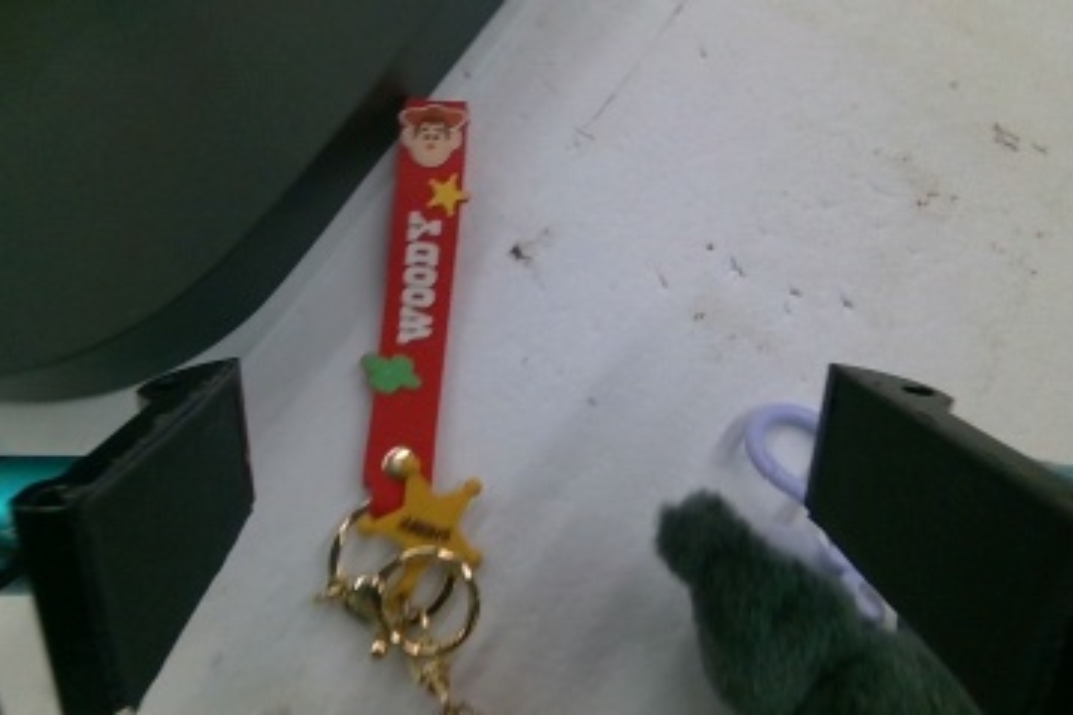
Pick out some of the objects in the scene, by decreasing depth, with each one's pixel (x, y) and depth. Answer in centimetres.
1. purple cord loop: [764, 421], 16.3 cm
2. red keychain strap: [403, 376], 15.8 cm
3. dark green plush toy: [776, 636], 11.3 cm

